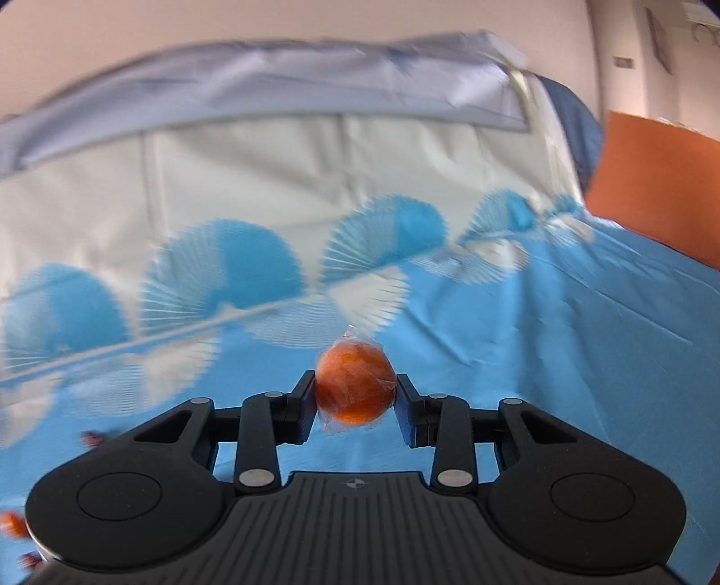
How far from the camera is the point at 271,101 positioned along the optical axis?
434 millimetres

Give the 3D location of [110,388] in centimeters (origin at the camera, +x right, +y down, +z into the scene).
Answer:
(-33.8, 11.9, 35.9)

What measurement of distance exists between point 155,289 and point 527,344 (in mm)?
516

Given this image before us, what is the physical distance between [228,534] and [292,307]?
0.464m

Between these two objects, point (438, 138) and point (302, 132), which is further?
point (438, 138)

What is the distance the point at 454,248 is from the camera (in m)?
0.608

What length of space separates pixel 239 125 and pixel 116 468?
506 millimetres

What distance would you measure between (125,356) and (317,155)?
17.12 inches

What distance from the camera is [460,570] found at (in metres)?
0.035

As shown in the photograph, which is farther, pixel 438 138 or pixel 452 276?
pixel 438 138

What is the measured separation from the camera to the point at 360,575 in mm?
35

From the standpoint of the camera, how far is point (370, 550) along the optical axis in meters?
0.041

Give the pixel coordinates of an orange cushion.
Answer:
(662, 189)

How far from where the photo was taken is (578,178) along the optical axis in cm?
78.6

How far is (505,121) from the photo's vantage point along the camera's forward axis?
24.46 inches

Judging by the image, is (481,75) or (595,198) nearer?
(481,75)

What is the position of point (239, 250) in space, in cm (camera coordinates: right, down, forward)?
(-17.8, -7.7, 48.2)

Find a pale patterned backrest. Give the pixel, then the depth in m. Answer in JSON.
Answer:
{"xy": [269, 179], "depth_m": 0.477}

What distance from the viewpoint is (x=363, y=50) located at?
0.481 m
